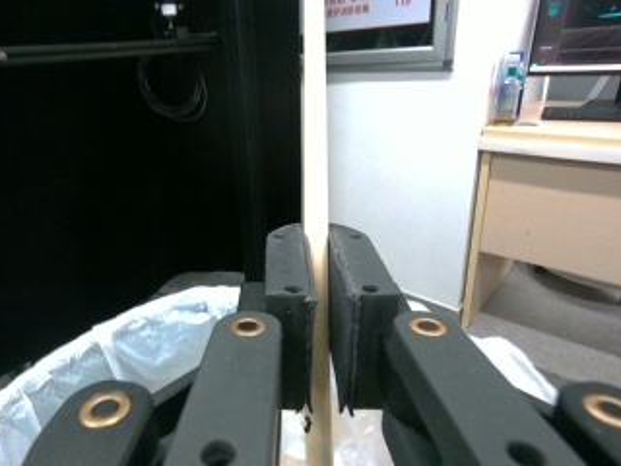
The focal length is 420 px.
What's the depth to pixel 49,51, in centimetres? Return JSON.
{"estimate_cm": 96}
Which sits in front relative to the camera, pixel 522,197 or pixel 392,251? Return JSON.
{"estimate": "pixel 522,197"}
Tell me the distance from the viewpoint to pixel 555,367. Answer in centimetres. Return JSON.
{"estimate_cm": 143}
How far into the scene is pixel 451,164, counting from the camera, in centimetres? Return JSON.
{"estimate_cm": 141}
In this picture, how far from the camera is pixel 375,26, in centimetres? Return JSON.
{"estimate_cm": 136}
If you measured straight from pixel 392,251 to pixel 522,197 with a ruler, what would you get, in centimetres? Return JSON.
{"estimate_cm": 50}
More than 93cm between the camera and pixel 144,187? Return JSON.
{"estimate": true}
